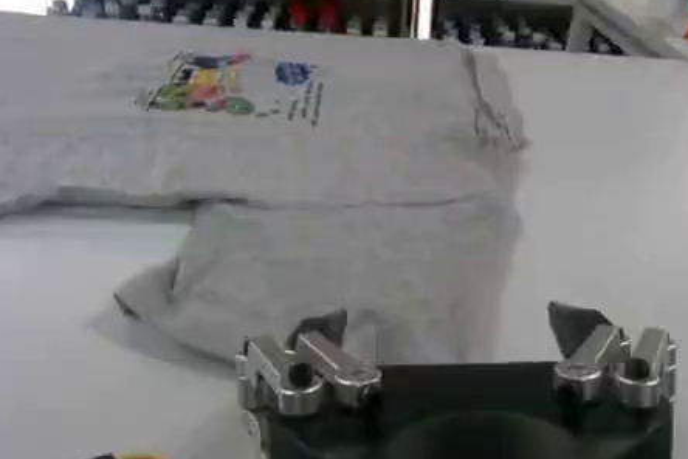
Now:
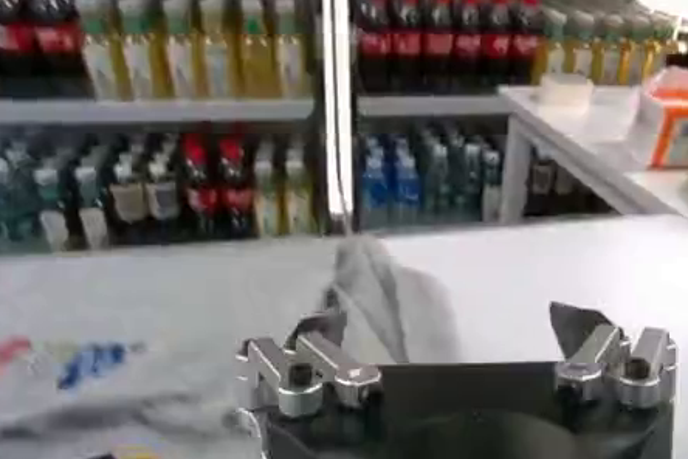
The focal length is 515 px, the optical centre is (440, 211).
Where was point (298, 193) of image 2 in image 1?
hidden
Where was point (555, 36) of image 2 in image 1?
out of view
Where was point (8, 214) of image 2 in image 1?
hidden
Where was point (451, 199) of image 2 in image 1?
hidden
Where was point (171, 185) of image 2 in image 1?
hidden
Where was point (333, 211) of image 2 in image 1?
hidden
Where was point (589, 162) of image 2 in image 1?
[636, 31]
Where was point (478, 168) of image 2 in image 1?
hidden
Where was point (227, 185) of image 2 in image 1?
hidden
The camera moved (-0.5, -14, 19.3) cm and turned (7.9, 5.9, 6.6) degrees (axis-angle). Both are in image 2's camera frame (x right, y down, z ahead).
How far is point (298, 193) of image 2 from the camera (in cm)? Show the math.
In image 1: hidden, so can't triangulate
Depth by eye ≈ 120.5 cm
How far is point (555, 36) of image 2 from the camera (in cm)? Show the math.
In image 1: out of view, so can't triangulate
Depth by eye ≈ 121.2 cm
